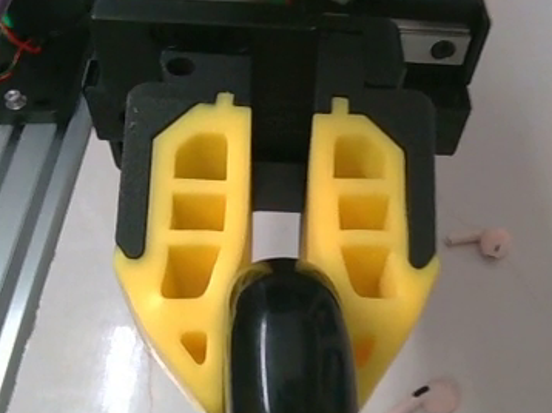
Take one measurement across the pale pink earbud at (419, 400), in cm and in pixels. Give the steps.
True span: about 2.8 cm
Edges: (396, 404), (457, 395)
Apparent span = sqrt((457 - 396)^2 + (404 - 395)^2) = 62 px
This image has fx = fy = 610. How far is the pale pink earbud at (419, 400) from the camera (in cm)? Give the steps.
Distance from the camera = focal length * true span / apparent span = 610 * 2.8 / 62 = 27.5 cm
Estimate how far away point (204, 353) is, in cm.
11.3
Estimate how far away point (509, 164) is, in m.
0.358
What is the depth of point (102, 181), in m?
0.366
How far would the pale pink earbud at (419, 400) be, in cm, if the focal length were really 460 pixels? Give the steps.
Distance from the camera = focal length * true span / apparent span = 460 * 2.8 / 62 = 20.8 cm
